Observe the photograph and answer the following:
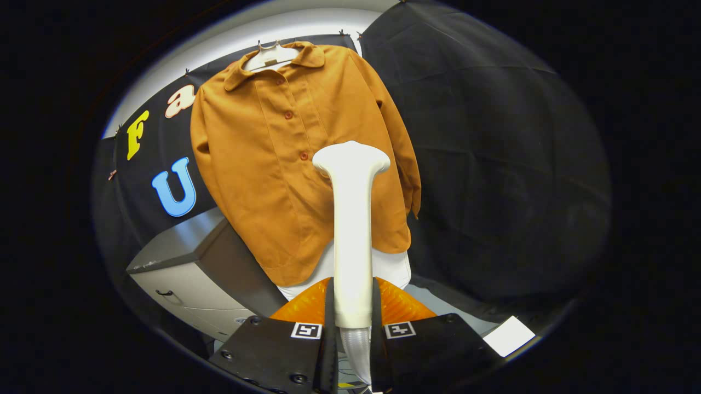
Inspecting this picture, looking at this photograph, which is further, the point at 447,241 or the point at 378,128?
the point at 447,241

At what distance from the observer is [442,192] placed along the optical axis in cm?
75.0

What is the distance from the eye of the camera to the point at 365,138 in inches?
13.07

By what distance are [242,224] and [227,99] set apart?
1.001 feet

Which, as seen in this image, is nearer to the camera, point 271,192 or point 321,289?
point 321,289

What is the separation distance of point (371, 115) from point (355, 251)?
1.034 ft

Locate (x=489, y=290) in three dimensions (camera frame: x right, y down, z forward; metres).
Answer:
(0.655, 0.479, 0.581)

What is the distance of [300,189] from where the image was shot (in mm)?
328

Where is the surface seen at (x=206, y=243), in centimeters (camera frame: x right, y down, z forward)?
(-23.3, 7.1, 20.3)

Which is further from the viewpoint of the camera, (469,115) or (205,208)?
(205,208)

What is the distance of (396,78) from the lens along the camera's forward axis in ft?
2.229

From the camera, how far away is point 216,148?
0.258 meters

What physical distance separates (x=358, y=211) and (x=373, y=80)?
366 mm

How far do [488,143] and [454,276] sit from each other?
800 mm

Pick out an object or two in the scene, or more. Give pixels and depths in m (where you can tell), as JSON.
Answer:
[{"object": "garment steamer", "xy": [351, 219], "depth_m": 0.135}, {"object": "booth wall", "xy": [493, 164], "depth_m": 0.467}, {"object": "shirt", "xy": [285, 164], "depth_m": 0.311}, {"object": "white sheet", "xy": [509, 335]}, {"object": "hanger", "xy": [271, 54]}, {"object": "grey cabinet", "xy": [186, 273]}]

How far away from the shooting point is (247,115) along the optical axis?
10.32 inches

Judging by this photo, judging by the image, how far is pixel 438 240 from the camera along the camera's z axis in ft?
2.860

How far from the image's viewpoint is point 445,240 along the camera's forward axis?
820 millimetres
